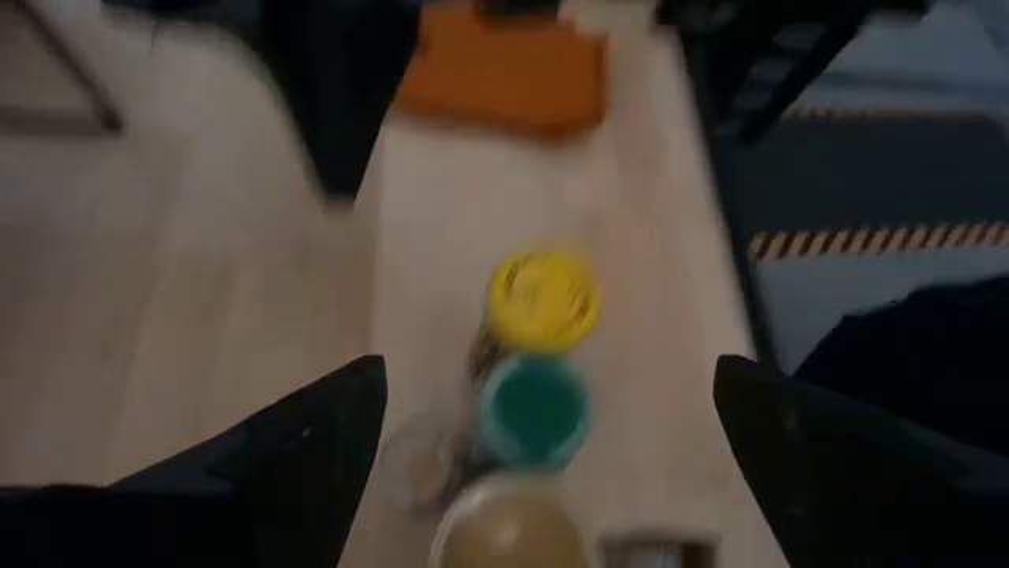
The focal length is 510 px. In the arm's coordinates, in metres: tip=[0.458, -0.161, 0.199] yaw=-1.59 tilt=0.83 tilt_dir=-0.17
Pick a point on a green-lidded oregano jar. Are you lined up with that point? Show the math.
Green-lidded oregano jar: pixel (535, 409)
Where the gripper would land if lowered straight down: (500, 445)
Offset right in the image ≈ 0.012 m
Offset up in the image ≈ 0.012 m
Image right, in the arm's axes = (cos(yaw), sin(yaw)) = (cos(-1.59), sin(-1.59)) = (-0.019, -1.000)
Image up, in the arm's axes = (-sin(yaw), cos(yaw)) = (1.000, -0.019)
Move = offset right × image right + offset up × image up = 0.012 × (-0.019, -1.000) + 0.012 × (1.000, -0.019) = (0.012, -0.012) m
New position = tip + move = (0.458, -0.161) + (0.012, -0.012) = (0.470, -0.173) m
Length of the move = √(0.012² + (-0.012)²) = 0.017 m
Lined up (within 0.02 m)? 0.017 < 0.02, so yes
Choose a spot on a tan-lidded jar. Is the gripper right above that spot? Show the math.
Tan-lidded jar: pixel (508, 538)
Where the gripper would land if lowered straight down: (500, 445)
Offset right in the image ≈ 0.002 m
Offset up in the image ≈ -0.030 m
Image right, in the arm's axes = (cos(yaw), sin(yaw)) = (cos(-1.59), sin(-1.59)) = (-0.019, -1.000)
Image up, in the arm's axes = (-sin(yaw), cos(yaw)) = (1.000, -0.019)
Move = offset right × image right + offset up × image up = 0.002 × (-0.019, -1.000) + (-0.030) × (1.000, -0.019) = (-0.030, -0.001) m
New position = tip + move = (0.458, -0.161) + (-0.030, -0.001) = (0.428, -0.162) m
Length of the move = √((-0.030)² + (-0.001)²) = 0.030 m
Lined up (within 0.02 m)? 0.030 ≥ 0.02, so no
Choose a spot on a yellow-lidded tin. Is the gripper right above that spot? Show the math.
Yellow-lidded tin: pixel (544, 297)
Where the gripper would land if lowered straight down: (500, 445)
Offset right in the image ≈ 0.016 m
Offset up in the image ≈ 0.055 m
Image right, in the arm's axes = (cos(yaw), sin(yaw)) = (cos(-1.59), sin(-1.59)) = (-0.019, -1.000)
Image up, in the arm's axes = (-sin(yaw), cos(yaw)) = (1.000, -0.019)
Move = offset right × image right + offset up × image up = 0.016 × (-0.019, -1.000) + 0.055 × (1.000, -0.019) = (0.055, -0.017) m
New position = tip + move = (0.458, -0.161) + (0.055, -0.017) = (0.513, -0.178) m
Length of the move = √(0.055² + (-0.017)²) = 0.058 m
Lined up (within 0.02 m)? 0.058 ≥ 0.02, so no
